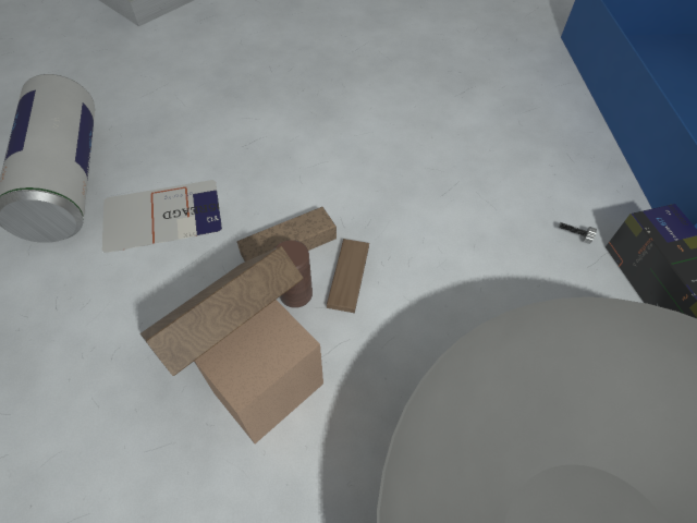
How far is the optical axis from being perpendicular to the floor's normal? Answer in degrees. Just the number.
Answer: 56
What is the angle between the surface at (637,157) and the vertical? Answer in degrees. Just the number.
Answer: 0
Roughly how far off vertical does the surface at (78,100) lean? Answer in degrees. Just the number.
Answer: 30
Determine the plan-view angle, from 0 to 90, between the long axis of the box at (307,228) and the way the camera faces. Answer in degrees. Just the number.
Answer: 60
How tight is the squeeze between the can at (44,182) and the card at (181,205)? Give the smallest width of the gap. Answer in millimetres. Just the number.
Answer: 14
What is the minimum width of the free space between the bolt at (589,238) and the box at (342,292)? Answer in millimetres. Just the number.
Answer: 142
